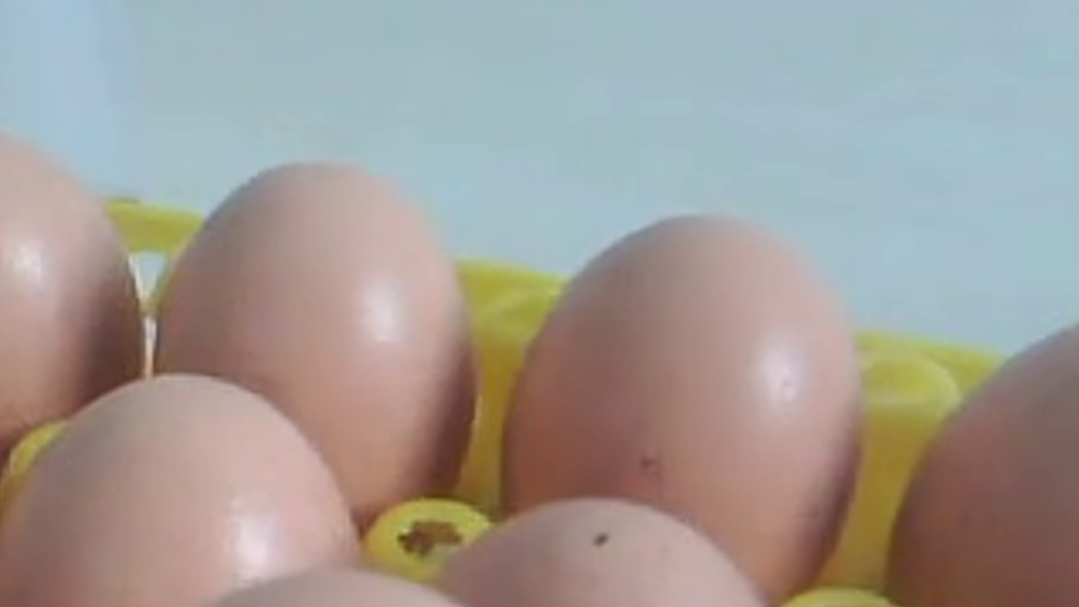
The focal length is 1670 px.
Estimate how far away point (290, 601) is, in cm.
10.7
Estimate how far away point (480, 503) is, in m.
0.212
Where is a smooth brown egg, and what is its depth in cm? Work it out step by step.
Location: (693, 371)
Endpoints: (542, 336), (859, 447)
Size in pixels = √((859 − 542)² + (447 − 336)²) = 336 px
Actual size ≈ 3.8 cm
Depth = focal length × actual size / size in pixels = 1670 × 3.8 / 336 = 18.9 cm
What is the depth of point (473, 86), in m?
0.368
